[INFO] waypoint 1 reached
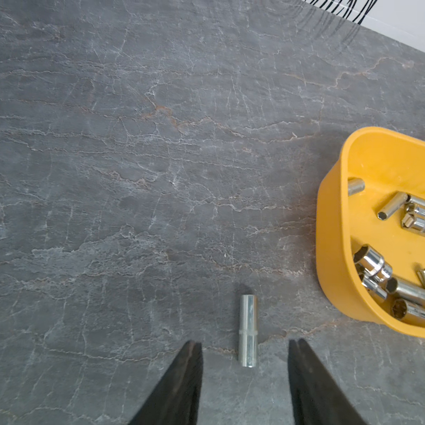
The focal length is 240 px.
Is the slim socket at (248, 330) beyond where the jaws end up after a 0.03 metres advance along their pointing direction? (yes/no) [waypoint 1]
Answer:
yes
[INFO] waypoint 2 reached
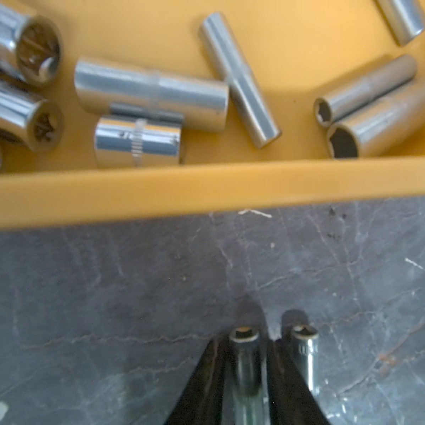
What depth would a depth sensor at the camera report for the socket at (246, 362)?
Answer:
0.091 metres
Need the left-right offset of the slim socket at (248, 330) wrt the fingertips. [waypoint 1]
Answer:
right by 0.003 metres
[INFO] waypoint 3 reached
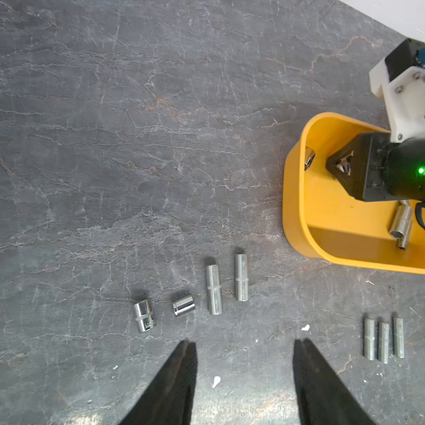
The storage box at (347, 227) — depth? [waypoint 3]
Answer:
0.333 metres
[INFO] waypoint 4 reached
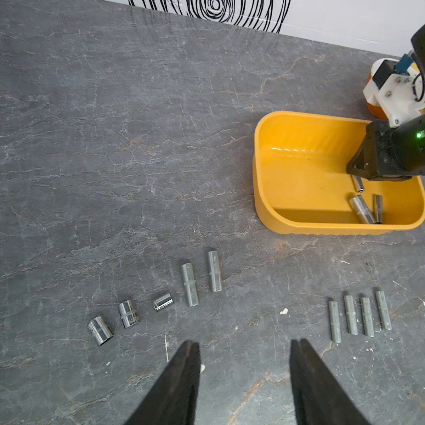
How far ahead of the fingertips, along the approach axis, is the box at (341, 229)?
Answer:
0.199 metres
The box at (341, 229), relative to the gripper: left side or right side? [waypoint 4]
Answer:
right
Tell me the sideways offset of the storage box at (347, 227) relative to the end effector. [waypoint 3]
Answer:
right by 0.146 metres
